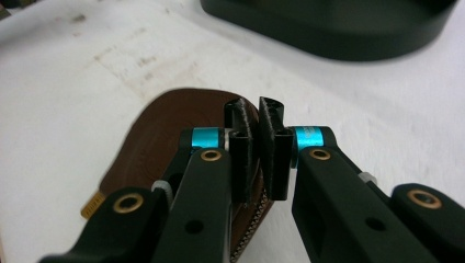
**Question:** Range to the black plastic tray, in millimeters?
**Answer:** 229

